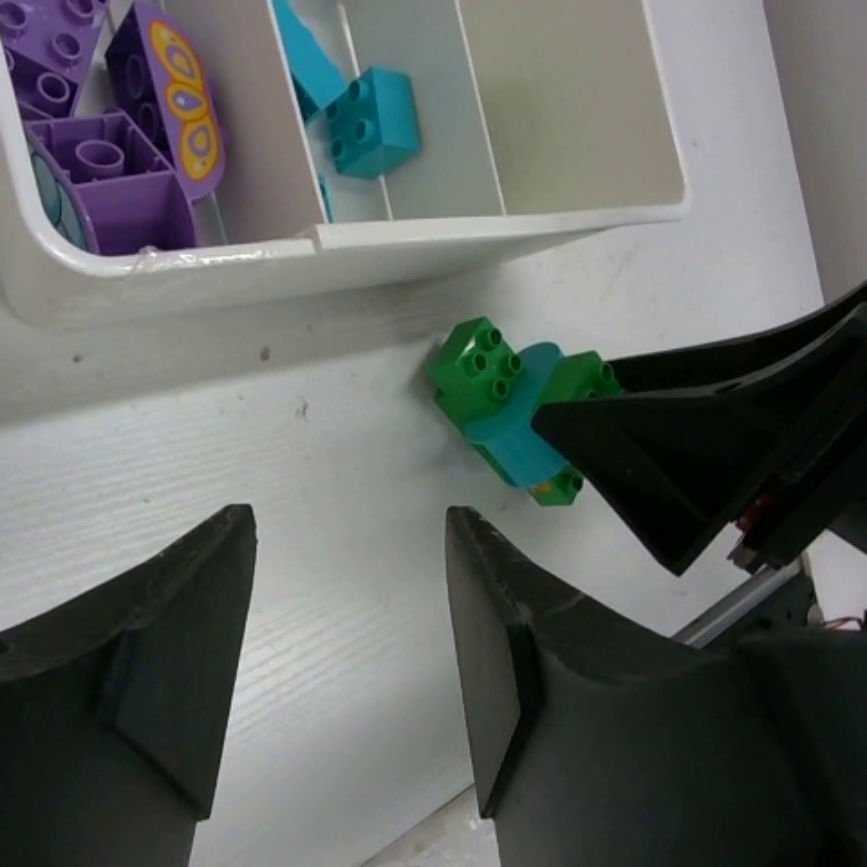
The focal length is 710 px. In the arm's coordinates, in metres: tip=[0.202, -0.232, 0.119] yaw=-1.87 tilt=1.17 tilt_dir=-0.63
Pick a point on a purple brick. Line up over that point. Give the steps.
Purple brick: pixel (159, 85)
Where the gripper would land: (163, 538)
Error right in the image ≈ -0.023 m
Error up in the image ≈ 0.139 m
Image right, in the arm's axes = (cos(yaw), sin(yaw)) = (cos(-1.87), sin(-1.87)) = (-0.295, -0.956)
Image up, in the arm's axes = (-sin(yaw), cos(yaw)) = (0.956, -0.295)
Move = error right * image right + error up * image up = -0.023 * (-0.295, -0.956) + 0.139 * (0.956, -0.295) = (0.140, -0.019) m
New position = tip + move = (0.202, -0.232) + (0.140, -0.019) = (0.342, -0.251) m
Distance to move = sqrt(0.140^2 + (-0.019)^2) = 0.141 m
Lined up before the move (within 0.02 m)? 0.141 >= 0.02, so no
